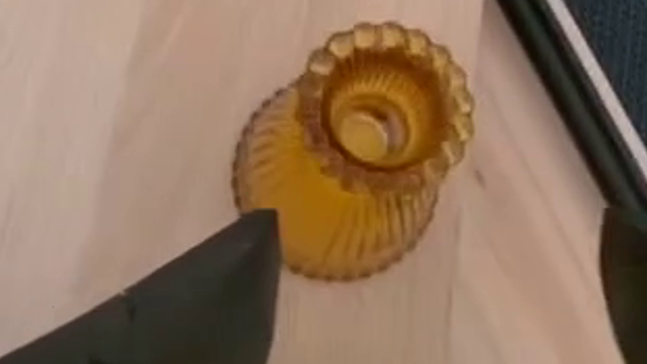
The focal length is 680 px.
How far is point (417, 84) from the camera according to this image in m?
0.149

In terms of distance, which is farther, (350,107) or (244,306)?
(350,107)

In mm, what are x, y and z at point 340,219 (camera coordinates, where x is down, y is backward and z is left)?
(10, -196, -5)

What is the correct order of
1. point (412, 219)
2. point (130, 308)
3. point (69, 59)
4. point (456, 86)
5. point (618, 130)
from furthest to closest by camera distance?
1. point (618, 130)
2. point (69, 59)
3. point (412, 219)
4. point (456, 86)
5. point (130, 308)

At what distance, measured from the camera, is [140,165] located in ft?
0.740

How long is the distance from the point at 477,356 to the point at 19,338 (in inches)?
9.47

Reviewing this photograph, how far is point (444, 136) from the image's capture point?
144 mm

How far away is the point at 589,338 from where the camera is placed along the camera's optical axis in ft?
1.247

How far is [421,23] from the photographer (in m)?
0.243

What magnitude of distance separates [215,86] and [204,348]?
0.553ft

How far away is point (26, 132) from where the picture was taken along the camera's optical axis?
0.734 feet

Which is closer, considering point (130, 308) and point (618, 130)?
point (130, 308)

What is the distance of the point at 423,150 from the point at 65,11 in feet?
0.484

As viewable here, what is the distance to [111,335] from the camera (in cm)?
6.7

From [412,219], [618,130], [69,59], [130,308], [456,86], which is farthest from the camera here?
[618,130]

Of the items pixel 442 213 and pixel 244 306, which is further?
pixel 442 213

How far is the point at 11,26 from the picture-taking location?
9.01 inches

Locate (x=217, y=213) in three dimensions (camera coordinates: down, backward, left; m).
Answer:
(0.010, -0.226, 0.034)

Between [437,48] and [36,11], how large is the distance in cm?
15.0

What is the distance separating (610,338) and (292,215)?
0.854 feet

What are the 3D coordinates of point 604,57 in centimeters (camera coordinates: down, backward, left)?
(-11.4, -59.0, -25.7)

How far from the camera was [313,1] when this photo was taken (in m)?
0.241

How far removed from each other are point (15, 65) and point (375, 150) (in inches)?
5.50
